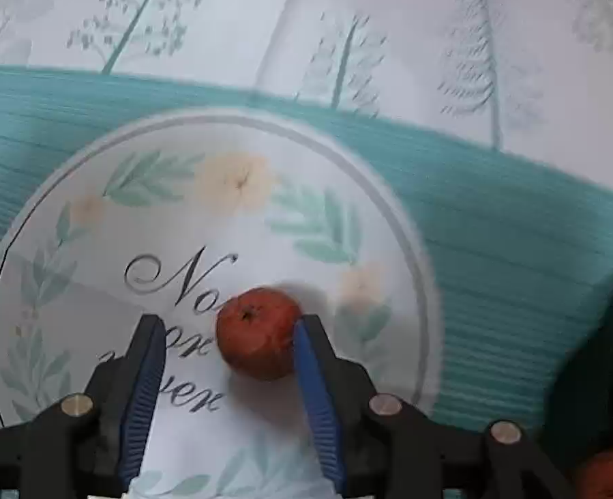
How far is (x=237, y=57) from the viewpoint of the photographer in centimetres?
19.6

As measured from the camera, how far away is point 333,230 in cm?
16.7

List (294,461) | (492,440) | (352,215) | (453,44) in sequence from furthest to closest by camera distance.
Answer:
(453,44)
(352,215)
(294,461)
(492,440)

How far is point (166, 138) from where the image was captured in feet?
0.593

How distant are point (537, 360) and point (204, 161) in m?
0.167

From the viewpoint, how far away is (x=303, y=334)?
0.381ft

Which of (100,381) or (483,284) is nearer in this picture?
(100,381)

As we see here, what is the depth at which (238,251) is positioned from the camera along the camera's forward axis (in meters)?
0.165

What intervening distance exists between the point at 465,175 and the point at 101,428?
0.166 metres

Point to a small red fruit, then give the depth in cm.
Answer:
[258, 342], 12.9 cm

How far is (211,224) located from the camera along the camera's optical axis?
0.551 feet

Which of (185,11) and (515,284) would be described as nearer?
(515,284)

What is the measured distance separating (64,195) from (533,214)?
0.218 metres

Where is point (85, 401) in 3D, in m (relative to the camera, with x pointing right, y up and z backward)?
(-0.044, -0.033, -0.074)

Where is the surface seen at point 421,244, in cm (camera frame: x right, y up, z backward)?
(4.7, 0.2, -16.5)

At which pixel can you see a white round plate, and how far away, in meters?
[64, 294], 0.158 meters

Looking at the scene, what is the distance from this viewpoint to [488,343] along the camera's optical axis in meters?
0.154

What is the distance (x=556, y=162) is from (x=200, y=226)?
0.172 meters

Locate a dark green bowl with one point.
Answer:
(596, 362)

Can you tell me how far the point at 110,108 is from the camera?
0.187 m
